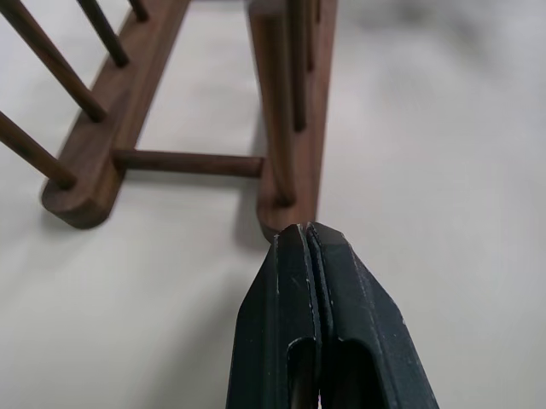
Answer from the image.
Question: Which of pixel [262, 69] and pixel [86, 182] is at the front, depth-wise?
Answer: pixel [262, 69]

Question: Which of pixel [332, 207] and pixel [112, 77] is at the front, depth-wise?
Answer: pixel [332, 207]

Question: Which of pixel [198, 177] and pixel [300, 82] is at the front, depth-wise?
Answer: pixel [300, 82]

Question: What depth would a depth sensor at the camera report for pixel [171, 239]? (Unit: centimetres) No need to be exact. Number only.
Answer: 15

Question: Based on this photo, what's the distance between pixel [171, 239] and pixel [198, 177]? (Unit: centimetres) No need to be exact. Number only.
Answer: 3

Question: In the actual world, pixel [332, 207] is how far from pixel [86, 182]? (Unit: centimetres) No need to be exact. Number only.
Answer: 11

